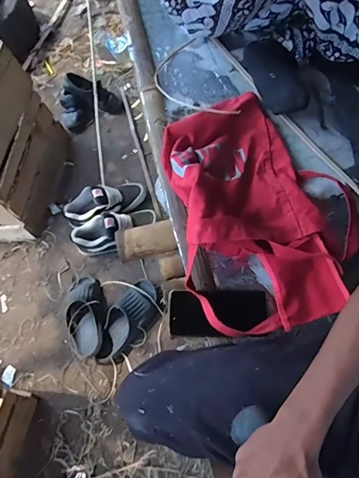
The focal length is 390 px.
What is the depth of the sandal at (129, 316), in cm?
114.8
